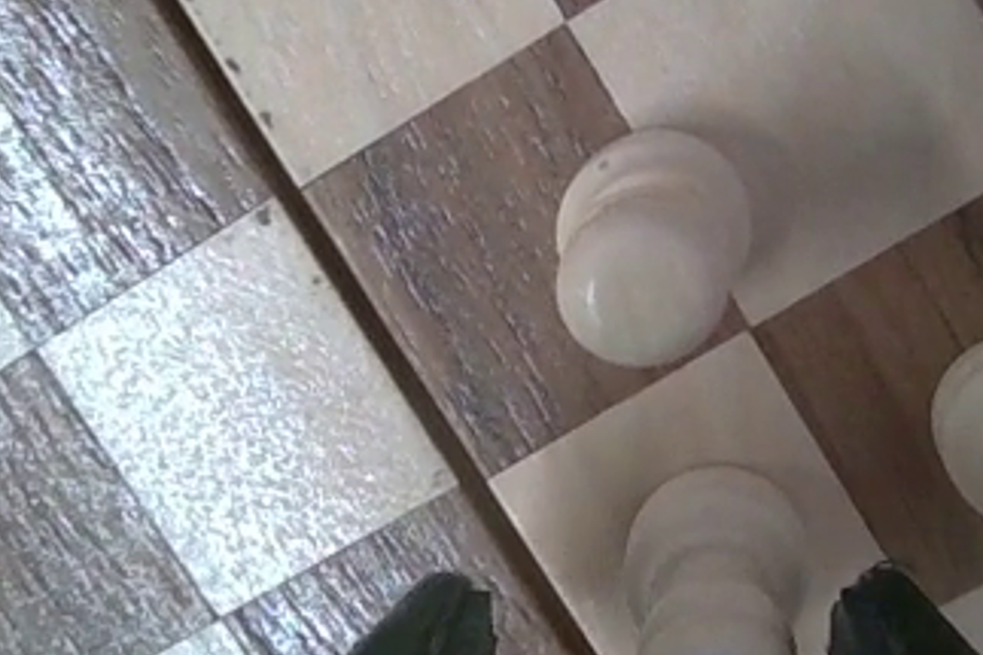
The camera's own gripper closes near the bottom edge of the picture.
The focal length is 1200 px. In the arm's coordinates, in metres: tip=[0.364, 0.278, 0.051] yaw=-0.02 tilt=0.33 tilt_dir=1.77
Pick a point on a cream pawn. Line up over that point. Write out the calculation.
Cream pawn: pixel (716, 650)
Spot straight below the gripper: (659, 630)
Error right in the picture: about 0.005 m
Error up in the picture: about 0.004 m
Picture right, in the arm's axes = (cos(yaw), sin(yaw)) = (cos(-0.02), sin(-0.02)) = (1.000, -0.020)
Picture up, in the arm's axes = (-sin(yaw), cos(yaw)) = (0.020, 1.000)
Move = error right * picture right + error up * picture up = 0.005 * (1.000, -0.020) + 0.004 * (0.020, 1.000) = (0.005, 0.004) m
Target = tip + move = (0.364, 0.278) + (0.005, 0.004) = (0.369, 0.282) m
Length of the move = sqrt(0.005^2 + 0.004^2) = 0.006 m
Lined up already (within 0.02 m)? 0.006 < 0.02, so yes
